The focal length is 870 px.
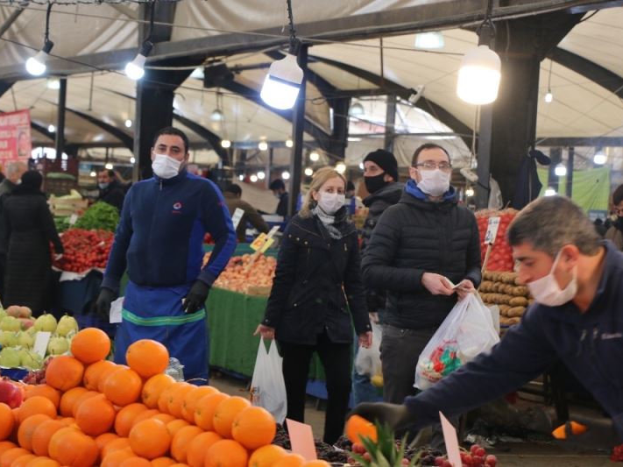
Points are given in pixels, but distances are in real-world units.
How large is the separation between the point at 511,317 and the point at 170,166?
9.47ft

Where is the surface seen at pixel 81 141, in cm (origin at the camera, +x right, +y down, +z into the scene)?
(-930, -373, 3530)

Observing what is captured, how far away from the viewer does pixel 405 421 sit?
275 cm

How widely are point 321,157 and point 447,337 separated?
23397mm

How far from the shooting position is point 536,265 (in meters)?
2.39

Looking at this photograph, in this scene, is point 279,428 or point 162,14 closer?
point 279,428

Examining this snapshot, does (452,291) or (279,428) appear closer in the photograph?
(279,428)

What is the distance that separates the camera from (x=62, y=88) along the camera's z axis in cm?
1894

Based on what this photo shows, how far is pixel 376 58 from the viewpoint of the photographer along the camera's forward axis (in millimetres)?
18619

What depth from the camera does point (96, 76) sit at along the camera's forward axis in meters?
24.0

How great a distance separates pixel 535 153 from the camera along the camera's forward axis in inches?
312

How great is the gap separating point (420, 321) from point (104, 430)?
2136mm

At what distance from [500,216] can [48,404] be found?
4517 millimetres

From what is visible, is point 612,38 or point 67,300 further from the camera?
point 612,38

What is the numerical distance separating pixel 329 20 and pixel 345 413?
482cm

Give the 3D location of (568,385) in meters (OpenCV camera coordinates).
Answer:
(1.95, 1.15, 6.54)

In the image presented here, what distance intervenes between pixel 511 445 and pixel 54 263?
6.13 meters

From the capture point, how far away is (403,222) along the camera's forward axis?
4.75 metres

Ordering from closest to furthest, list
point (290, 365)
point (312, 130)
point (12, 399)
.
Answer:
point (12, 399)
point (290, 365)
point (312, 130)

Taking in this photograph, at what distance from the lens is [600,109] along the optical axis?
18.7 metres

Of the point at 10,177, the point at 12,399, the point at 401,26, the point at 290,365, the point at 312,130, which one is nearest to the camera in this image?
the point at 12,399

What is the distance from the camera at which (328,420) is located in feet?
17.8

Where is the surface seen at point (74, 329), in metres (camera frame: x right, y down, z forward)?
(-1.61, 0.65, 5.90)
